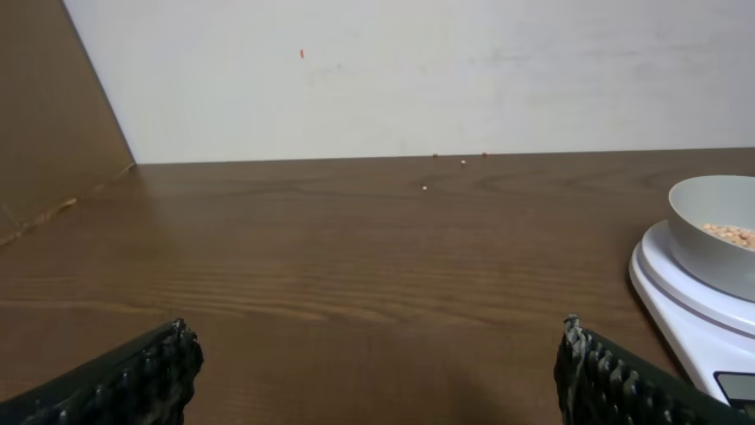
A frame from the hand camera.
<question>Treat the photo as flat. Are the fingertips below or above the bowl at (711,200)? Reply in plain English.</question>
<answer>The fingertips appear below the bowl at (711,200) in the photo.</answer>
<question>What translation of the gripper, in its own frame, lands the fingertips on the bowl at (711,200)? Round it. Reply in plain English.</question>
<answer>In the end effector's own frame, reaching the bowl at (711,200) takes a move of 0.28 meters right, 0.06 meters down and 0.22 meters forward.</answer>
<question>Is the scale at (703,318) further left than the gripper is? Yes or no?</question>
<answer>No</answer>
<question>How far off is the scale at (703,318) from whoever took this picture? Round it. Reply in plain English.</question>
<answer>From where the picture was taken, the scale at (703,318) is about 0.26 meters away.</answer>
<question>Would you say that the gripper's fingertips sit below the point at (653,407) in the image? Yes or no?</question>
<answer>No.</answer>
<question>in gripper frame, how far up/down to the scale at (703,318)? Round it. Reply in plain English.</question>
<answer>The gripper's vertical error to the scale at (703,318), expressed in its own frame, is 0.11 meters down.</answer>
